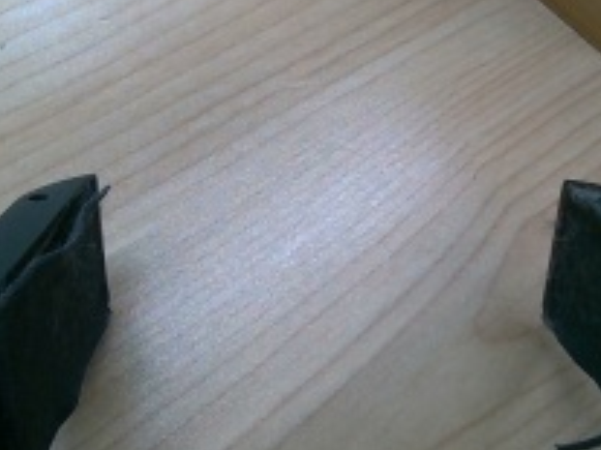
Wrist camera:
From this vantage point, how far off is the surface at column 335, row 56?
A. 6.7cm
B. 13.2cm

B

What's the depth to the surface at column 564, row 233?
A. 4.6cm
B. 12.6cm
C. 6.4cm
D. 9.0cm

D

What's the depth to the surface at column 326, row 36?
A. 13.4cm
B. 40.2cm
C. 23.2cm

A

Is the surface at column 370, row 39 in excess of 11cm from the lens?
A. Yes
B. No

A

